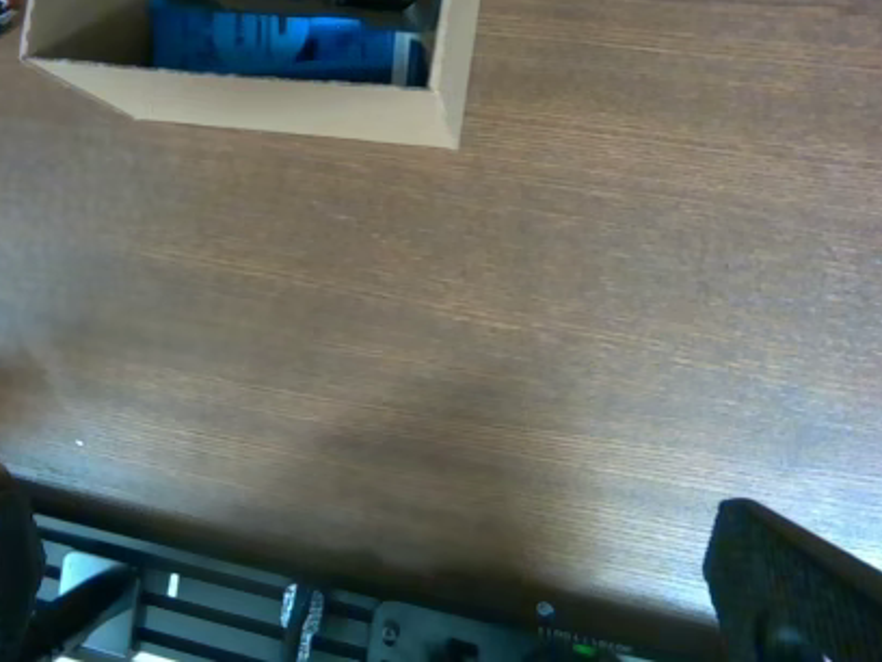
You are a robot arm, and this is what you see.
the box @ (87, 27) relative to the jaws, all three axes please -> left by 15.1 cm, then up by 3.6 cm, then forward by 30.8 cm
